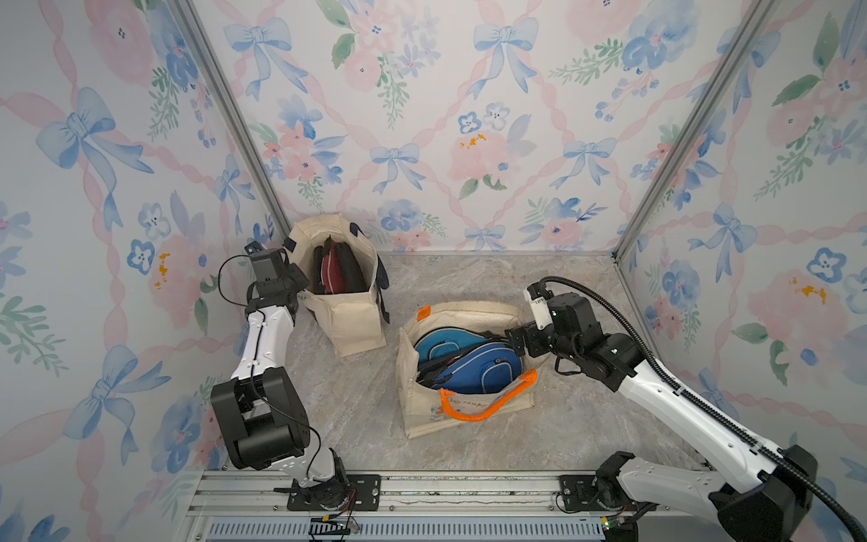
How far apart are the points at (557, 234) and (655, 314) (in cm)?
40.8
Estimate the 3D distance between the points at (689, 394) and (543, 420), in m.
0.451
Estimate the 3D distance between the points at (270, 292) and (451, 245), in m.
0.719
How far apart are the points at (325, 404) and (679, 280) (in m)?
1.046
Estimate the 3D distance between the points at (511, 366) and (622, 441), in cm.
34.6
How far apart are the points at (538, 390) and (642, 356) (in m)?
0.438
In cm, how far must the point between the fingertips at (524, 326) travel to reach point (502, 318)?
5.7
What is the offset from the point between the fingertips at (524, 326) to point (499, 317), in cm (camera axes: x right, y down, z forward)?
-5.1, -1.9, 3.4
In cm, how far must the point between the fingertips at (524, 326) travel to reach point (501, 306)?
7.0
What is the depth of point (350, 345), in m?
0.982
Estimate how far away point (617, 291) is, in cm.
113.4
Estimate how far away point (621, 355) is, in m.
0.521
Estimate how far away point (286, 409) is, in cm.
45.2
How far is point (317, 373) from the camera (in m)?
0.943
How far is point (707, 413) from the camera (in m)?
0.449
